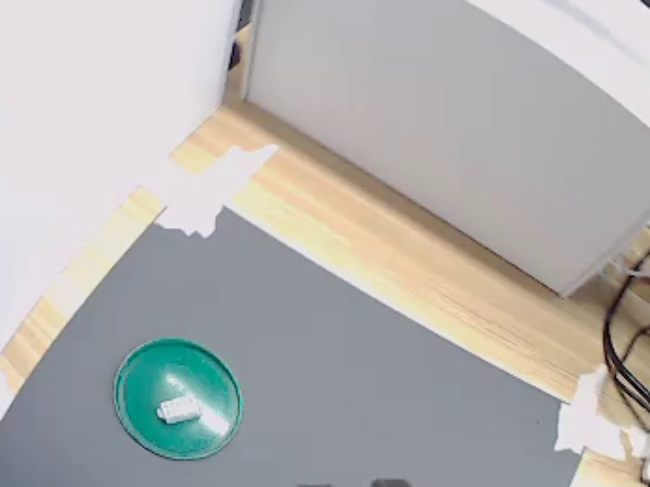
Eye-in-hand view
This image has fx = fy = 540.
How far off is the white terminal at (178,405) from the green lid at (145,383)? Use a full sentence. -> The straight-line distance between the green lid at (145,383) and the white terminal at (178,405) is 2.8 centimeters.
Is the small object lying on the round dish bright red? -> No, it's white.
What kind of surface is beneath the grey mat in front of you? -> A light wood-grain surface
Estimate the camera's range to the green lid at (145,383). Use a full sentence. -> The camera is separated from the green lid at (145,383) by 31.8 centimeters.
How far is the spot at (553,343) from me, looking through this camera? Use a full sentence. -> The range from the camera to the spot at (553,343) is 39.7 centimeters.
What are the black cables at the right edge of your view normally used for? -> They are normally used to carry electrical power or signals between devices.
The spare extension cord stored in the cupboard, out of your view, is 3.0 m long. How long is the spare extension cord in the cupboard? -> The spare extension cord is 3.0 m long.
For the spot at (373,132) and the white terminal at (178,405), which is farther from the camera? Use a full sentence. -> When the spot at (373,132) and the white terminal at (178,405) are compared by camera distance, the farther is the spot at (373,132).
